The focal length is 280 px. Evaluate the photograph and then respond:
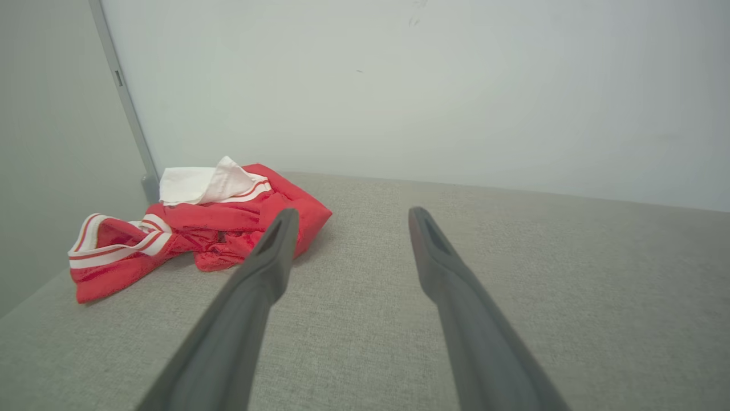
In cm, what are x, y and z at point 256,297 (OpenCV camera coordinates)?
(-2.7, 2.6, 7.2)

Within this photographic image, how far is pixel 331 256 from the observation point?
0.301 m

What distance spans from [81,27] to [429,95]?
0.783 metres

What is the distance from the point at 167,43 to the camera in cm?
63.6

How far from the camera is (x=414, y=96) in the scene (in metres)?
0.600

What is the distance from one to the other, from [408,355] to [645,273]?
10.69 inches

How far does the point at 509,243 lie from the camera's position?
0.319 m

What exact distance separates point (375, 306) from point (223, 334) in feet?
0.657

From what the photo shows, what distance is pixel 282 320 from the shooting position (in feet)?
0.770

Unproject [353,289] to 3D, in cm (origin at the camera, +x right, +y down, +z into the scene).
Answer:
(-0.8, 8.8, 26.0)

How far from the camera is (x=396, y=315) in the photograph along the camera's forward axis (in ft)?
0.777

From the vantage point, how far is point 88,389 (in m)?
0.190

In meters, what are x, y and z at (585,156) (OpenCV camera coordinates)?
(0.491, -0.088, 0.597)

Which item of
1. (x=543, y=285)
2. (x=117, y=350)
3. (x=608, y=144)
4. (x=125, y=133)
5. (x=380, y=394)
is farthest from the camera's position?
(x=125, y=133)

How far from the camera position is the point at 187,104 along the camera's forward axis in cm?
70.6

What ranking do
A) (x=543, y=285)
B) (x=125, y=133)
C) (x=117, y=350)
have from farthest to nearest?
(x=125, y=133) > (x=543, y=285) > (x=117, y=350)

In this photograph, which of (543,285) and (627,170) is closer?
(543,285)

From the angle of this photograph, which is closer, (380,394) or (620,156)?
(380,394)

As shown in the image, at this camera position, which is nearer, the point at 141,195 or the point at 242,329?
the point at 242,329

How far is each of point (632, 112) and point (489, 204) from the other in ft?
1.415

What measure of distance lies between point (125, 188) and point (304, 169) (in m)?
0.496

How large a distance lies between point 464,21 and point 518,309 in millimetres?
520

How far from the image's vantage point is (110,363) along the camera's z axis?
0.206m
